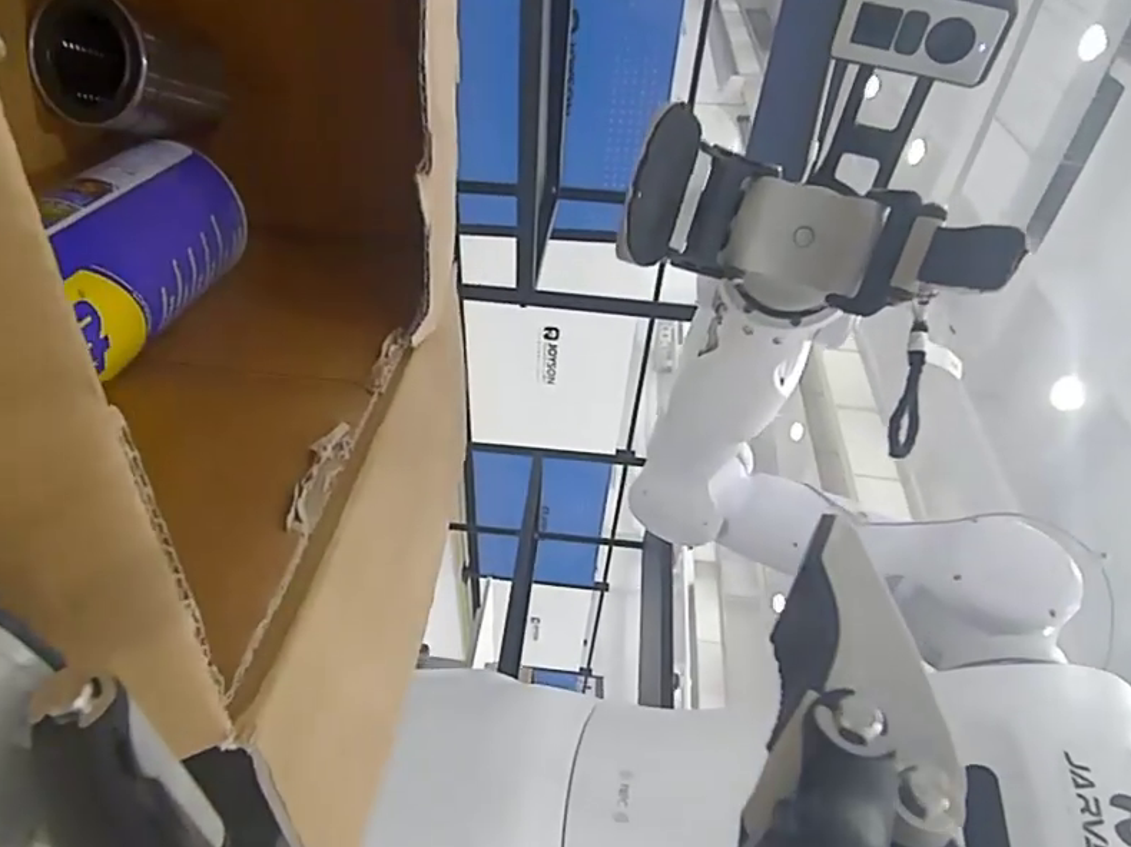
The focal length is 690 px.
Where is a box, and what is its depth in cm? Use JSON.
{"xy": [239, 507], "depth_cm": 23.9}
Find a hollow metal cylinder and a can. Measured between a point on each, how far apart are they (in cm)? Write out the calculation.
Hollow metal cylinder: at (105, 66), depth ≈ 27.2 cm
Can: at (151, 229), depth ≈ 25.9 cm
Difference in the image plane ≈ 7.9 cm
Depth difference = 27.2 − 25.9 = 1.3 cm
Total distance = √(difference in the image plane² + depth difference²) = √(7.9² + 1.3²) = 8.0 cm
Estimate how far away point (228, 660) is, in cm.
20.0
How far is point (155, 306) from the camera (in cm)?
26.1
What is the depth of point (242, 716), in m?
0.188
